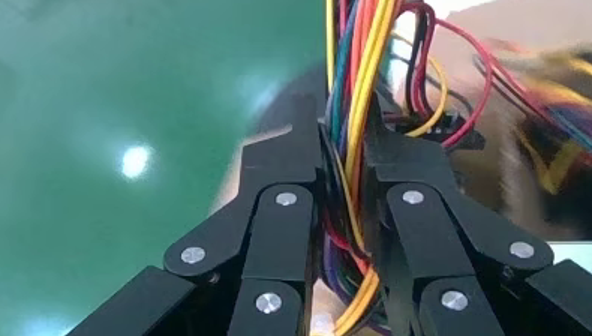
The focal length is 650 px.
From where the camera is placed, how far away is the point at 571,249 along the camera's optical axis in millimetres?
303

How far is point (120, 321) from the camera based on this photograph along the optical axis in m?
0.093

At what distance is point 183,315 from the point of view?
99mm

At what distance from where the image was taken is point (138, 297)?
98 mm

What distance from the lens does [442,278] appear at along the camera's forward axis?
10.2cm

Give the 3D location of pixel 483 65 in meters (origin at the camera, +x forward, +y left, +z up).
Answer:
(0.310, -0.090, 0.050)

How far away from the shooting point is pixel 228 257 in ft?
0.353

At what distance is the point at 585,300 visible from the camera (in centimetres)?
9.8

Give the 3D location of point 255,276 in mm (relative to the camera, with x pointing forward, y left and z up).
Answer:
(102, 6, -17)

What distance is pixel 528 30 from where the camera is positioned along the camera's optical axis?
1.265ft

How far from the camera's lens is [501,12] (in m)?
0.420
